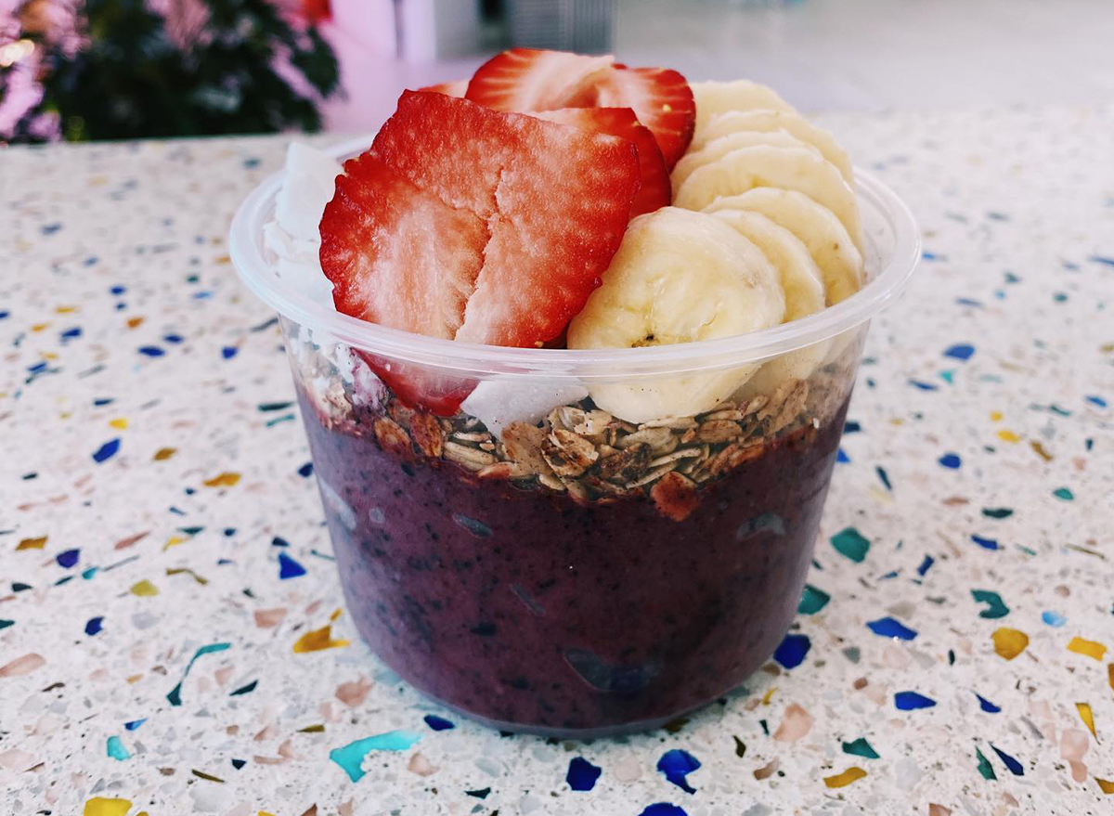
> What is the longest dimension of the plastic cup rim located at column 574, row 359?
The longest measurement of the plastic cup rim located at column 574, row 359 is around 105 mm.
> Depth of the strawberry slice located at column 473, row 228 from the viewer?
The distance between the lens and the strawberry slice located at column 473, row 228 is 268 mm.
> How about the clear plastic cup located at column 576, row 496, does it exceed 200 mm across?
no
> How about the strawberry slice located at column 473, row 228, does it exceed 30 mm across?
yes
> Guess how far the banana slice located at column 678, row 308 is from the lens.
Looking through the camera, the banana slice located at column 678, row 308 is about 259 mm away.
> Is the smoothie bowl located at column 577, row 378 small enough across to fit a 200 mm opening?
yes
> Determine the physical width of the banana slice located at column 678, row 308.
The real-world width of the banana slice located at column 678, row 308 is close to 36 mm.
